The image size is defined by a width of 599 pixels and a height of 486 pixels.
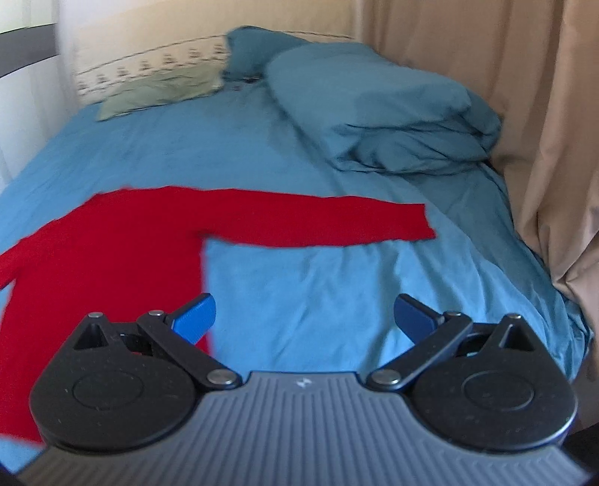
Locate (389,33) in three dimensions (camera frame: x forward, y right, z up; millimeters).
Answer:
(1011, 407, 964)

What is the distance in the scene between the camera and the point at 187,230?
467 mm

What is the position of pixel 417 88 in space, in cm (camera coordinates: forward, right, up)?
(54.0, 26.5, 34.3)

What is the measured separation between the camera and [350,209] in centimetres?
50.3

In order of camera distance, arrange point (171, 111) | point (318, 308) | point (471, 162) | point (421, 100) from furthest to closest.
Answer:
point (171, 111)
point (471, 162)
point (421, 100)
point (318, 308)

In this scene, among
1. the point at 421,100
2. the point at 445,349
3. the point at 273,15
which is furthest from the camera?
the point at 273,15

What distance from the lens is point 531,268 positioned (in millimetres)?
416

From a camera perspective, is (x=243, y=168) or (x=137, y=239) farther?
(x=243, y=168)

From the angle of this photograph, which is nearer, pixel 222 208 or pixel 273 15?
pixel 222 208

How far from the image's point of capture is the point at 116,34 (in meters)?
1.048

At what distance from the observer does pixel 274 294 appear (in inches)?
15.17

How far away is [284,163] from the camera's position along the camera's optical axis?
63.2cm

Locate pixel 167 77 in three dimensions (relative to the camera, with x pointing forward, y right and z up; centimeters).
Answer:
(107.7, -66.0, 77.7)

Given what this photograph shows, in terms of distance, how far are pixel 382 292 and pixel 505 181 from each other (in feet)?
1.898

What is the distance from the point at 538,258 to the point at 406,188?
0.346 meters

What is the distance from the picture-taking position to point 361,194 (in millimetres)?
533

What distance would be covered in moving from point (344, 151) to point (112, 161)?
0.677 metres

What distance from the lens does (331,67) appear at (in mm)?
709

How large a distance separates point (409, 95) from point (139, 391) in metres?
0.674

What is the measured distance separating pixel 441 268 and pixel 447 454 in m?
0.383

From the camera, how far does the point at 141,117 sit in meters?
0.966

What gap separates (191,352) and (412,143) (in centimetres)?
63.0

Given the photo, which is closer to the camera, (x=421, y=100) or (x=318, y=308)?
(x=318, y=308)
